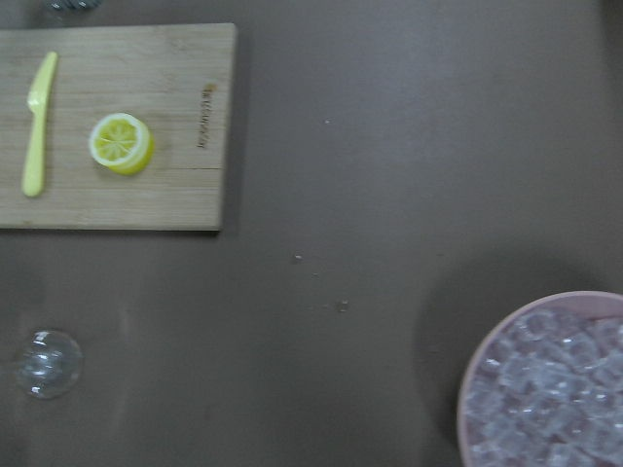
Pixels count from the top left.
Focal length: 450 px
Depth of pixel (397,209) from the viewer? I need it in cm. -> Around 46.9 cm
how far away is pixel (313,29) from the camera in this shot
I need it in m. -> Around 0.520 m
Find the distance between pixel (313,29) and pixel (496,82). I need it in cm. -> Around 21.4 cm
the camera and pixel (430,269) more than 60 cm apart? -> No
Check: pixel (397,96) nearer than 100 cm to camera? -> Yes
